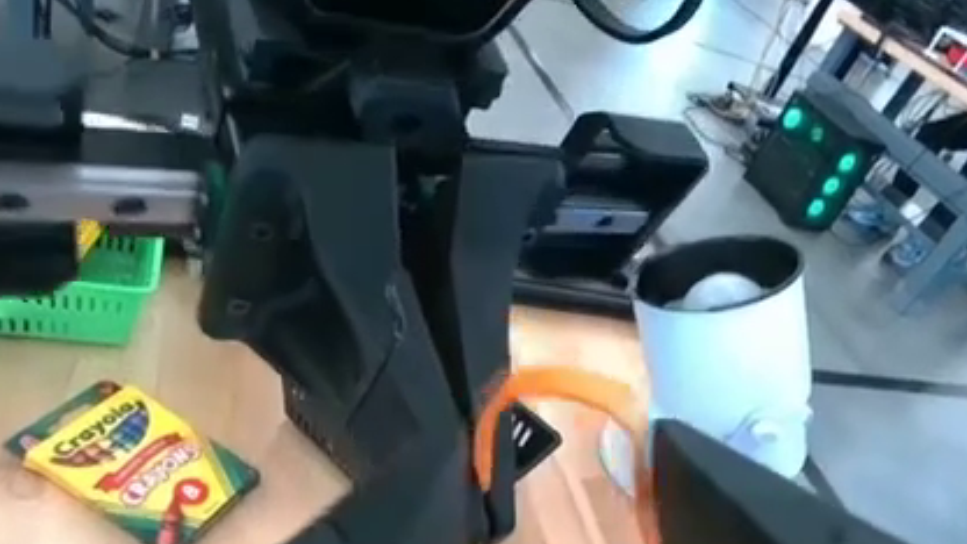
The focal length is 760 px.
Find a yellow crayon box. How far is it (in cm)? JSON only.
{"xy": [115, 447], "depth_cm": 41.1}
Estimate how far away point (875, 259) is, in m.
3.57
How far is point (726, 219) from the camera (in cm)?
328.5
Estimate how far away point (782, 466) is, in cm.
49.6
